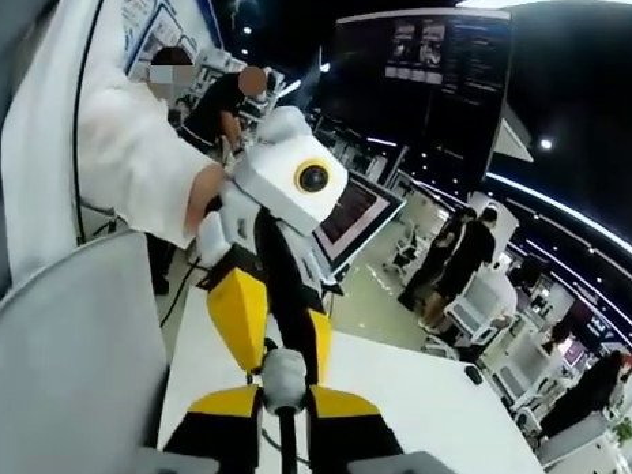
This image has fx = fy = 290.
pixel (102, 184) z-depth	8.9 inches
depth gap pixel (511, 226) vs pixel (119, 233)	191.7 inches
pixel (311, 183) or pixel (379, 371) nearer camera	pixel (311, 183)
